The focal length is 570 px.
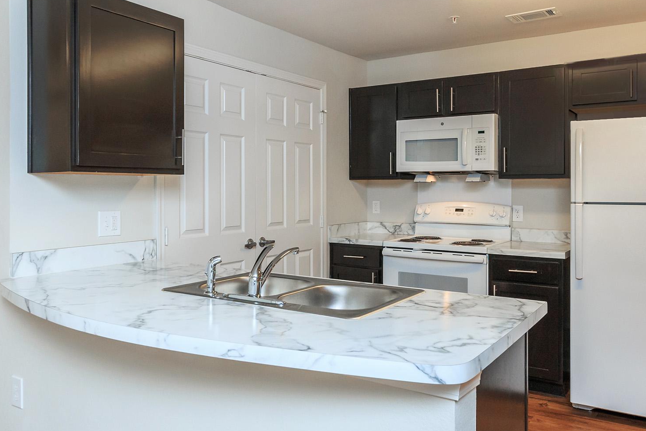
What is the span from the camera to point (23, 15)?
2.37 meters

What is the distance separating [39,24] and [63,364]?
134 cm

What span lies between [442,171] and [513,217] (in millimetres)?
634

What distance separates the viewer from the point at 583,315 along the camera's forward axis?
130 inches

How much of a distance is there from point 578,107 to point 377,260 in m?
1.70

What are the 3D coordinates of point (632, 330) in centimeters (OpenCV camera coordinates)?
(173, 64, 317)

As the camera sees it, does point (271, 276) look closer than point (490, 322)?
No

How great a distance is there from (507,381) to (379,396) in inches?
21.2

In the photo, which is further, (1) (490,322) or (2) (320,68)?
(2) (320,68)

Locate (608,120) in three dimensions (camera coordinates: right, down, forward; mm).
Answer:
(1604, -536, 3175)

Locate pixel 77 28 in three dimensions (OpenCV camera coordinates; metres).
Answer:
(-0.93, -0.71, 2.18)

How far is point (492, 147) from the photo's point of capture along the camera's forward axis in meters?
3.92

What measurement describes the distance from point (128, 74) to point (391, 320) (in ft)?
5.06

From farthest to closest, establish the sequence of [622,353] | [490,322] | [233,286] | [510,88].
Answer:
[510,88]
[622,353]
[233,286]
[490,322]

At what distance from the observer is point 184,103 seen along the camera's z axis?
3.06 meters

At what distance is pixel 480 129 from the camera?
396 cm

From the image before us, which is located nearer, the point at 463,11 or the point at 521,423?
the point at 521,423

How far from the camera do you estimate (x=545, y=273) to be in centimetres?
353

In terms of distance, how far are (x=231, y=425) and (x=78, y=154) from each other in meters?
1.20

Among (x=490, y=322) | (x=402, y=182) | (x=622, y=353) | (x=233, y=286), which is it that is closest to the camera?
(x=490, y=322)

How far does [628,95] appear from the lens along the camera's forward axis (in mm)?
3442

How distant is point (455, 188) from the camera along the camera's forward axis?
4.46m

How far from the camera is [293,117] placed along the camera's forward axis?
401 centimetres
